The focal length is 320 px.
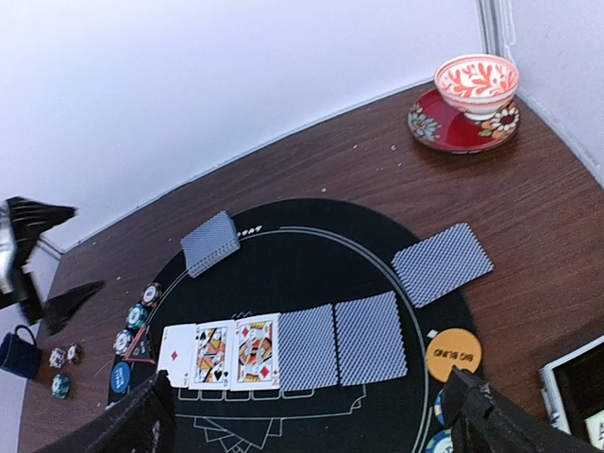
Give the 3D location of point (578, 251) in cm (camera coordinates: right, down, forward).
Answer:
(26.7, 2.7, 23.6)

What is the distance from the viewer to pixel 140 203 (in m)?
0.661

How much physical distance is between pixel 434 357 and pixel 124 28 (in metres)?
0.596

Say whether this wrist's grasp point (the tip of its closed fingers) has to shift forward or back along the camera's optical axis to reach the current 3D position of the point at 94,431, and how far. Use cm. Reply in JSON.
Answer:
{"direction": "back", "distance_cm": 3.8}

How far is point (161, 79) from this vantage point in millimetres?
462

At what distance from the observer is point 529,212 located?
0.283 meters

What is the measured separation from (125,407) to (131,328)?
0.434m

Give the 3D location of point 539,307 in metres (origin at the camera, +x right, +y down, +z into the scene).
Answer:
(0.211, 0.075, 0.230)

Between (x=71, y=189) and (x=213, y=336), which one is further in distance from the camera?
(x=71, y=189)

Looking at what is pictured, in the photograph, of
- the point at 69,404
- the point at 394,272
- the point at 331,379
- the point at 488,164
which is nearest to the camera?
the point at 331,379

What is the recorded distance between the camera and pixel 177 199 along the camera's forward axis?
1.905ft

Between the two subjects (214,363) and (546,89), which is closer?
(214,363)

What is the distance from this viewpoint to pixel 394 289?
30.4 centimetres

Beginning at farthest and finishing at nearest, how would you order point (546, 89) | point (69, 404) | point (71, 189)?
point (71, 189) → point (69, 404) → point (546, 89)

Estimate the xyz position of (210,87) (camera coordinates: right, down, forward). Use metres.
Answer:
(-0.160, -0.228, 0.486)

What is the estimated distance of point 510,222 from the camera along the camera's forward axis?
0.947 ft

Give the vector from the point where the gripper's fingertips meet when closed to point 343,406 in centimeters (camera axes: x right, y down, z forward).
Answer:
(3.2, 11.0, 16.4)

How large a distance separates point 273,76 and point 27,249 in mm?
430

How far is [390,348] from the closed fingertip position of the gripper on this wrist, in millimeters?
201

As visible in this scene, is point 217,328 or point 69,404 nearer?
point 217,328

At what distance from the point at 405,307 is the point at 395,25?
420 millimetres

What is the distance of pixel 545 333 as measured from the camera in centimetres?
21.5

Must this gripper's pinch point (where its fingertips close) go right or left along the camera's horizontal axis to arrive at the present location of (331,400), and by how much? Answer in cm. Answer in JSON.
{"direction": "right", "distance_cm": 2.2}

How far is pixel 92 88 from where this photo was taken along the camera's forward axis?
0.445 metres

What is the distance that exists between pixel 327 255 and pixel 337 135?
217mm

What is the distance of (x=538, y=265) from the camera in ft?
0.822

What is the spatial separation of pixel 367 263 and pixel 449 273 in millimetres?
88
